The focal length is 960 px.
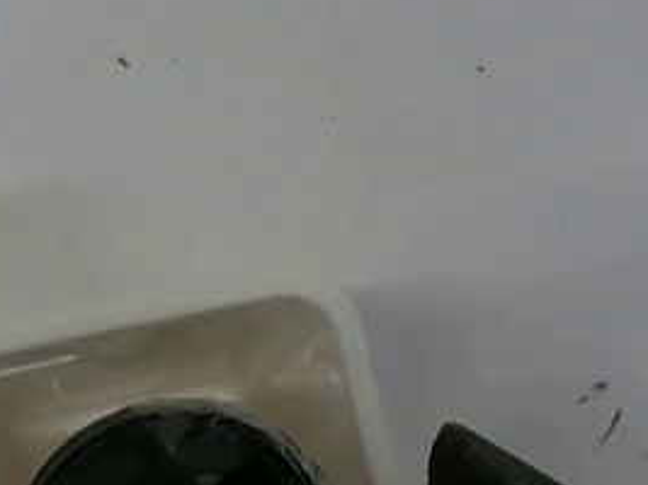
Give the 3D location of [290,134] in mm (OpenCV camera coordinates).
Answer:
(-11, -32, 292)

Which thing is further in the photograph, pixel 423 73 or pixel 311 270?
pixel 423 73

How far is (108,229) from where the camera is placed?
0.902 feet

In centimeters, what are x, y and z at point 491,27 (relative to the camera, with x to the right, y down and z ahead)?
(5.1, -6.6, 31.3)

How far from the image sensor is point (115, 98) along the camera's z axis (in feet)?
0.938

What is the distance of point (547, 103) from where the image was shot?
309 millimetres

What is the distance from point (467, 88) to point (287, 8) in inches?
2.38

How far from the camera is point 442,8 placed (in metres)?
0.312

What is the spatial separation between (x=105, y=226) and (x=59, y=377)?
82 millimetres

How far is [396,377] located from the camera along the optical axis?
0.911 ft

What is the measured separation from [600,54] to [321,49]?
88mm

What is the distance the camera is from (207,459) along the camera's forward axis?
0.145 m

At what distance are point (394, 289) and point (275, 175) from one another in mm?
49

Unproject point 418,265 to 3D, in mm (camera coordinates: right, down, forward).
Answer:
(27, 7, 288)

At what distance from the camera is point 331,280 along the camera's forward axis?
11.11 inches

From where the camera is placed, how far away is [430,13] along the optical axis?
12.23 inches

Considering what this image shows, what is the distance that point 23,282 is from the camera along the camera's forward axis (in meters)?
0.266

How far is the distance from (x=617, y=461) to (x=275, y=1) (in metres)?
0.171
